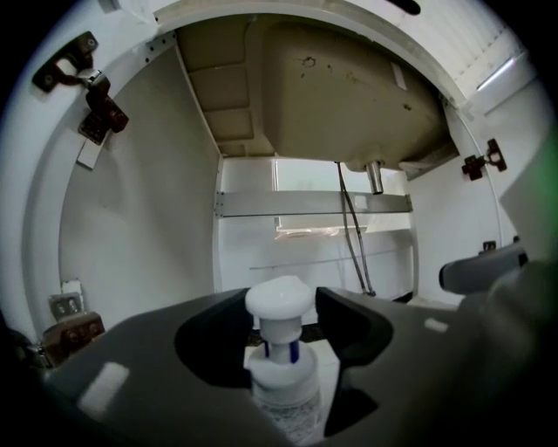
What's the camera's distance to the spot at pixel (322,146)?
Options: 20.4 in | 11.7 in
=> 11.7 in
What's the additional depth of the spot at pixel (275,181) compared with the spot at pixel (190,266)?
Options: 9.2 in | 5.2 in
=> 9.2 in
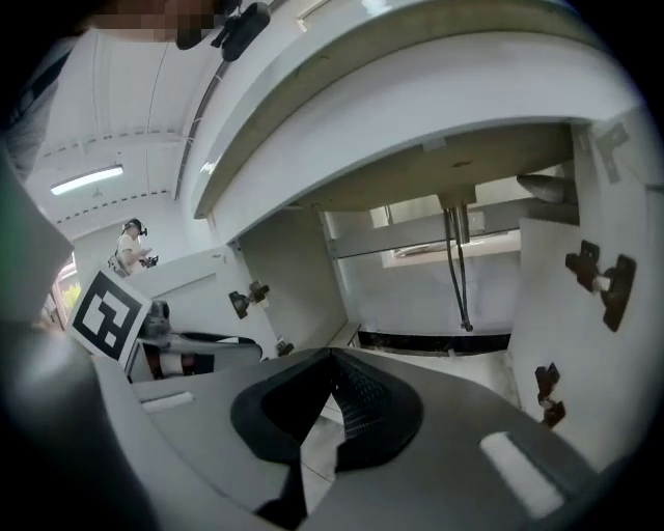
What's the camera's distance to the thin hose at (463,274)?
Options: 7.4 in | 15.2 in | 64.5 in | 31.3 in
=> 15.2 in
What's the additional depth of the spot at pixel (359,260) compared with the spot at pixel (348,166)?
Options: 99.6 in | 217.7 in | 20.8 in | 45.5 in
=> 20.8 in
